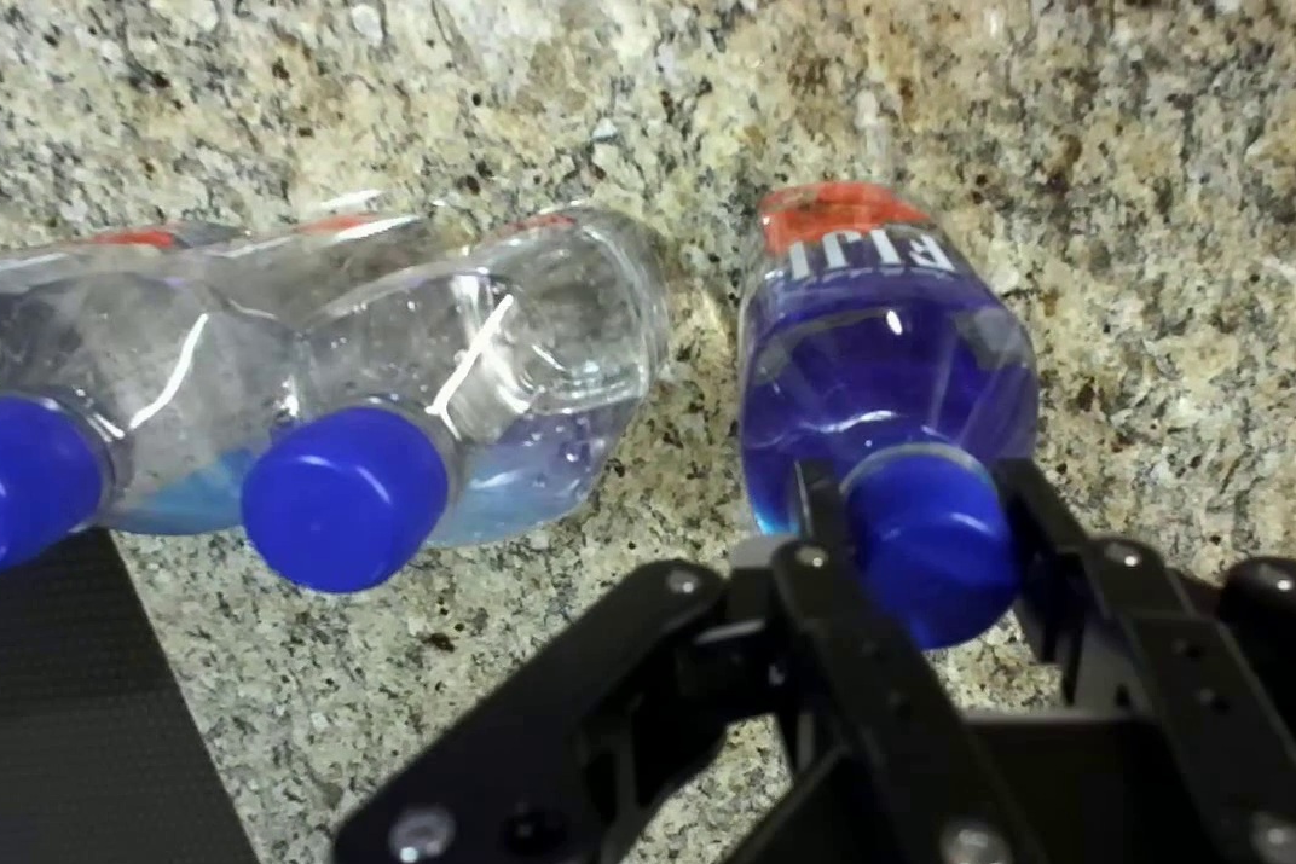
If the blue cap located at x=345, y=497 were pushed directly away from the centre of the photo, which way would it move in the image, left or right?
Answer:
left
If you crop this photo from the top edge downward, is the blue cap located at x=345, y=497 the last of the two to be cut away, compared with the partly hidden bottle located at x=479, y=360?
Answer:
yes
